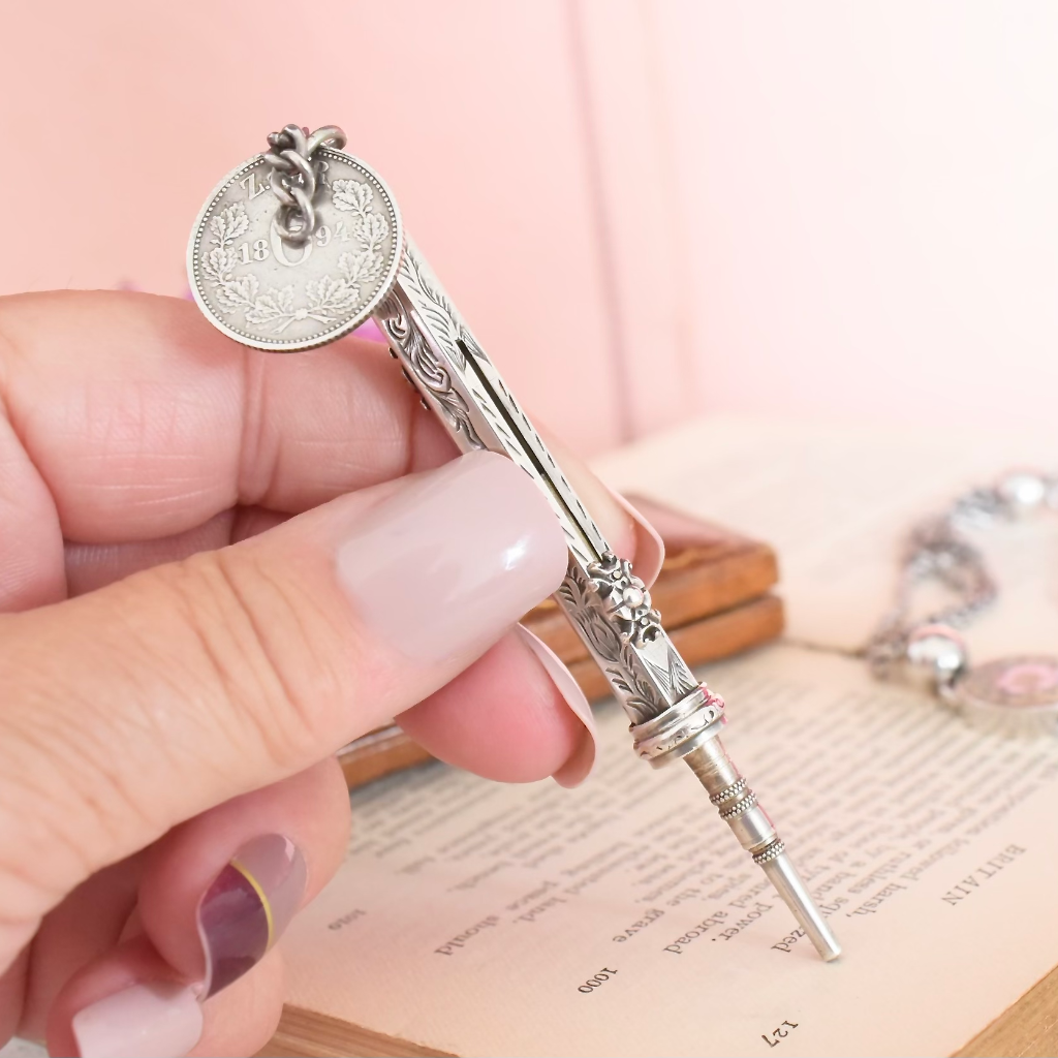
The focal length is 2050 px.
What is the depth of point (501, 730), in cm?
19.8
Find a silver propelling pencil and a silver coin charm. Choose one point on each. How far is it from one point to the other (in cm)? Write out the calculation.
Silver propelling pencil: pixel (353, 271), depth ≈ 17.8 cm
Silver coin charm: pixel (291, 272), depth ≈ 17.9 cm
Offset in the image plane ≈ 0.6 cm
Depth offset = 17.9 - 17.8 = 0.1 cm
Distance = √(offset in the image plane² + depth offset²) = √(0.6² + 0.1²) = 0.6 cm
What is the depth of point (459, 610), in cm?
17.3
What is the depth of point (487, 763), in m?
0.201
